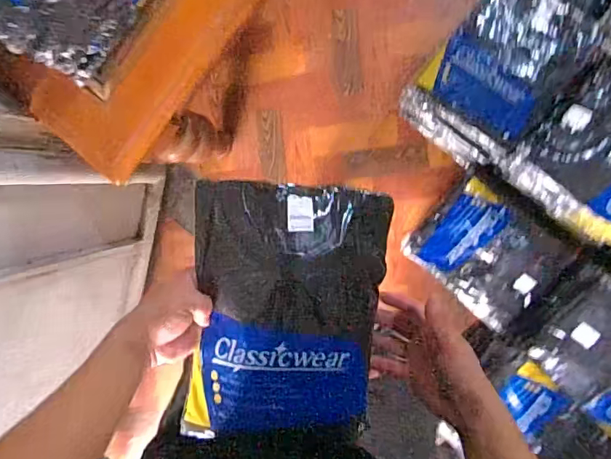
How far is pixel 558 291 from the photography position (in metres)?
1.088

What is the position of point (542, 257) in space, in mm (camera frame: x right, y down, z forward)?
(508, 59, 1096)

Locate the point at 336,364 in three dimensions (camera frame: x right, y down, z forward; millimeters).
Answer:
(31, 137, 507)

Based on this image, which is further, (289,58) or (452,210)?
(289,58)

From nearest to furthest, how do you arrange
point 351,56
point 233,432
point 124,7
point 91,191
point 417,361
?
point 233,432
point 417,361
point 124,7
point 91,191
point 351,56

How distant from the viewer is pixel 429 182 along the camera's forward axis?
1.282m

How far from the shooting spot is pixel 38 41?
1.854ft

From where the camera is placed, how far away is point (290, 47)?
49.21 inches

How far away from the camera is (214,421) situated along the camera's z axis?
0.498 meters

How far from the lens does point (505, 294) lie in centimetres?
112.3

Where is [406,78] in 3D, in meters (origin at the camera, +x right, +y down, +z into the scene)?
(0.241, -0.362, 1.193)

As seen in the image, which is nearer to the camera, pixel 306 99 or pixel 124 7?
pixel 124 7

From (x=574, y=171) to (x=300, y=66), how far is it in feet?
2.200

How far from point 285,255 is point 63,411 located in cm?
24.0

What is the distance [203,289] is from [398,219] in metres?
0.901

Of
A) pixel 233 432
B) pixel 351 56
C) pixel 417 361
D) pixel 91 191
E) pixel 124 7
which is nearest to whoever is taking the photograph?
pixel 233 432

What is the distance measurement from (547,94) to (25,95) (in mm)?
911

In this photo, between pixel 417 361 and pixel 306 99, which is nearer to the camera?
pixel 417 361

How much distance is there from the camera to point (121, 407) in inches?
17.89

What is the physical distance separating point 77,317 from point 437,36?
1099 millimetres

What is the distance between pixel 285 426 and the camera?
0.520 metres

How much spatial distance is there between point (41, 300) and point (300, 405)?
64.4 centimetres

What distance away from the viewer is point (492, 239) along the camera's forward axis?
110.7 cm
